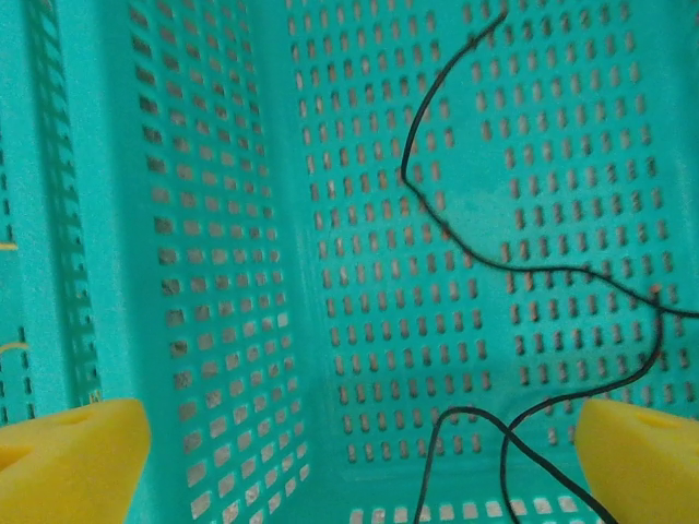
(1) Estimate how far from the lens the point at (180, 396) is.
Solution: about 14.0 cm
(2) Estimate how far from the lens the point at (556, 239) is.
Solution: about 20.4 cm
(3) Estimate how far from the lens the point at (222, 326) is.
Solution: about 16.5 cm
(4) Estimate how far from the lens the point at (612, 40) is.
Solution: about 20.1 cm
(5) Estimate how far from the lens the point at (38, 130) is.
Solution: about 13.3 cm
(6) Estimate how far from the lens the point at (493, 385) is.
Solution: about 20.8 cm
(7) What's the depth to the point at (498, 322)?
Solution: about 20.8 cm
